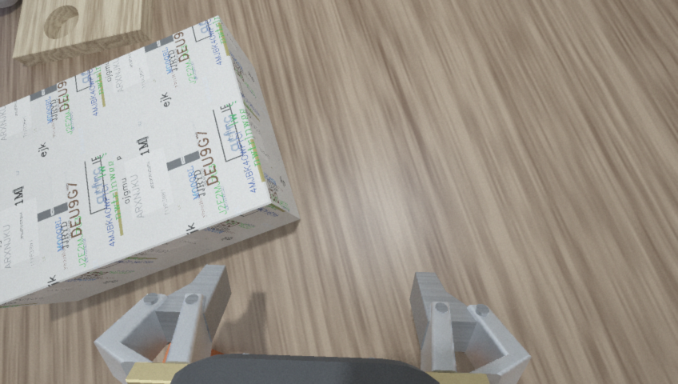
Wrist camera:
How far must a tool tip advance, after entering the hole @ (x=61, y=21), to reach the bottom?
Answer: 1cm
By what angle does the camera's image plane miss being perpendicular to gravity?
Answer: 16°
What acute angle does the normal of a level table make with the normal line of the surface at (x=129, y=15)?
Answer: 0°
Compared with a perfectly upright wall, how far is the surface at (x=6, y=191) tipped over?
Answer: 90°
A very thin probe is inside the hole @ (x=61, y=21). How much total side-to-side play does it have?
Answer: 3cm
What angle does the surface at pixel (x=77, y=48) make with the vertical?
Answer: 1°
